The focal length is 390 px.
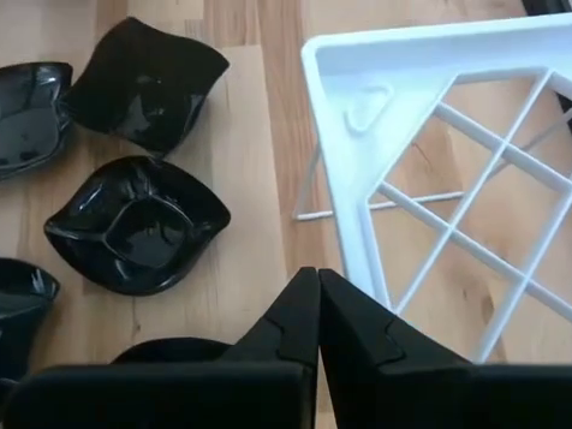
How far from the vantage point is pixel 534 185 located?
0.282 metres

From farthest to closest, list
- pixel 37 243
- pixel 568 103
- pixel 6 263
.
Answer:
pixel 568 103
pixel 37 243
pixel 6 263

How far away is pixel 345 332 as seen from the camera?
7.6 centimetres

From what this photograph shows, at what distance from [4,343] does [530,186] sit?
35.5 cm

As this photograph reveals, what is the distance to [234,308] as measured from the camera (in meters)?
0.247

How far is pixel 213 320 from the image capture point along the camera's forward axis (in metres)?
0.245

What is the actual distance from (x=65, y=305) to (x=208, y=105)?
16.8cm

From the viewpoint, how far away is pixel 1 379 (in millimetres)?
217

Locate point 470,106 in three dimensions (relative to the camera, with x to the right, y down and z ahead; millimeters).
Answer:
(142, -83, 304)

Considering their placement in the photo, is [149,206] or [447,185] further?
[447,185]

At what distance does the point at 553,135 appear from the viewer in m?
0.294

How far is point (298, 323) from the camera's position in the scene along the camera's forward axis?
7.2cm

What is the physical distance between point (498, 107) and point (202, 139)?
227mm

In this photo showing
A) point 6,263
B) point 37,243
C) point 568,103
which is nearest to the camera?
point 6,263

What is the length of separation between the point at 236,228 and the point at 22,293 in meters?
0.131

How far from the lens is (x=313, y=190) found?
275mm

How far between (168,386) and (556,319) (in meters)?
0.291

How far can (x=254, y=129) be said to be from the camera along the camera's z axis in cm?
28.8

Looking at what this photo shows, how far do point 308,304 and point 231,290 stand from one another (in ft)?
0.580

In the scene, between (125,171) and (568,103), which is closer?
(125,171)

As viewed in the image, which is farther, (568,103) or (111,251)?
(568,103)

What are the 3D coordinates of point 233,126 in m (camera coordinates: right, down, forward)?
(-0.038, -0.064, 0.287)

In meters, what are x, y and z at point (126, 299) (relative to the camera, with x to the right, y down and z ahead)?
(-0.101, 0.054, 0.246)
